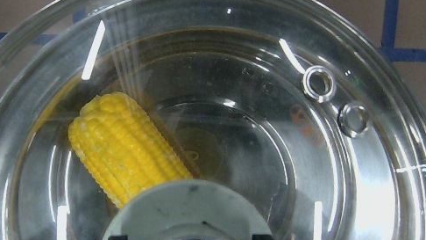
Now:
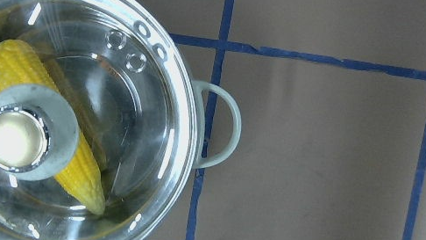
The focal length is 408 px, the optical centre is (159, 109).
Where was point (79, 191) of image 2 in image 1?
out of view
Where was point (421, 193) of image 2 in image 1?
out of view
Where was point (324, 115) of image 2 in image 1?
out of view
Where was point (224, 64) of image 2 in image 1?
hidden
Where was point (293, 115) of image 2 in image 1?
out of view
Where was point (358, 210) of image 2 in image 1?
out of view
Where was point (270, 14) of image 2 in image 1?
out of view
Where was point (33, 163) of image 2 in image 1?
out of view
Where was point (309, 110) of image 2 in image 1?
out of view
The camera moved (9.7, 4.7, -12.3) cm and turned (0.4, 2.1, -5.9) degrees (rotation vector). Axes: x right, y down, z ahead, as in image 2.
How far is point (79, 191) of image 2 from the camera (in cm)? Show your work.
Same point in image 1: out of view, so can't triangulate
Depth by eye ≈ 37.2 cm
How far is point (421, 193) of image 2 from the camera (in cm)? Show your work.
Same point in image 1: out of view, so can't triangulate
Depth by eye ≈ 43.9 cm
